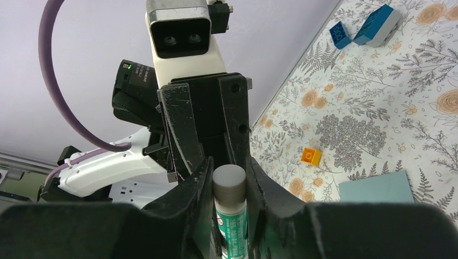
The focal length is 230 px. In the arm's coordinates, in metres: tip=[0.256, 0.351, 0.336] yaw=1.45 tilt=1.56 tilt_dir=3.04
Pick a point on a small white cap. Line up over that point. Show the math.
Small white cap: at (229, 175)
Going straight down, the gripper lands at: (434, 238)
Offset right in the picture ≈ 0.008 m, after correcting for the viewing angle (in raw pixels, the point is left of the landing spot)
Offset up in the picture ≈ -0.015 m, after correcting for the viewing angle (in raw pixels, the point is above the landing spot)
Picture right, in the arm's axes = (cos(yaw), sin(yaw)) = (cos(1.45), sin(1.45)) = (0.121, 0.993)
Picture up, in the arm's axes = (-sin(yaw), cos(yaw)) = (-0.993, 0.121)
Move = offset right * picture right + offset up * picture up = 0.008 * (0.121, 0.993) + (-0.015) * (-0.993, 0.121) = (0.016, 0.006) m
Goal = tip + move = (0.256, 0.351) + (0.016, 0.006) = (0.272, 0.357) m
Distance to move = sqrt(0.016^2 + 0.006^2) = 0.017 m
Lined up to begin with (within 0.02 m)? 0.017 < 0.02, so yes
